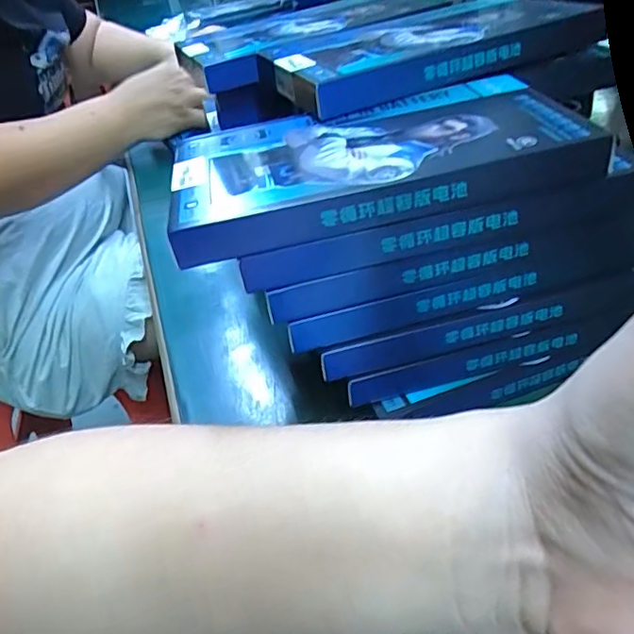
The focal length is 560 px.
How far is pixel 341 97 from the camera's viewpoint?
0.263 metres

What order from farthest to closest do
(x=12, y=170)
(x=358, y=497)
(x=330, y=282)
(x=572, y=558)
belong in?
(x=12, y=170) > (x=330, y=282) > (x=358, y=497) > (x=572, y=558)

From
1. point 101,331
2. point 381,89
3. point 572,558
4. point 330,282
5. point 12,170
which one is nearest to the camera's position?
point 572,558

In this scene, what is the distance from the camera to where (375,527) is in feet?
0.453

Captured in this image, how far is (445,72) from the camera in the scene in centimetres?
27.1

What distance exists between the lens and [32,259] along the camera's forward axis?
65.1cm

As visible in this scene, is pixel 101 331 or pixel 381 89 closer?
pixel 381 89

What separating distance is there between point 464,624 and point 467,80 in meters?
0.239

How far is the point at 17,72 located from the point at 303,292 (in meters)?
0.560

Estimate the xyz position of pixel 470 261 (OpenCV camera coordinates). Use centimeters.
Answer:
(6.3, -2.3, 23.0)

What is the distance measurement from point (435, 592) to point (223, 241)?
132 mm

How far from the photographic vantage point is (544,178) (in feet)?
0.688

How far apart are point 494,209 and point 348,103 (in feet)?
0.306

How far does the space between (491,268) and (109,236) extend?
1.989 feet

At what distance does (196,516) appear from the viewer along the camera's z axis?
6.35 inches

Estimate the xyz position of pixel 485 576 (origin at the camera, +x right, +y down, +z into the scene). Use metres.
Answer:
(0.038, 0.059, 0.127)

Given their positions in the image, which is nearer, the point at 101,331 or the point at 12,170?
the point at 12,170

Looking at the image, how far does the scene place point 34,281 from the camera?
0.655 metres

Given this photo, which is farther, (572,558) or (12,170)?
(12,170)

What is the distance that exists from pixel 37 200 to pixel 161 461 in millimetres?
461

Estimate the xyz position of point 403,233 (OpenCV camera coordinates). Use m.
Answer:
(0.033, -0.032, 0.215)

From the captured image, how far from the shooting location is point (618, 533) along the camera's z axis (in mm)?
105

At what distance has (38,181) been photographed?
0.542 m
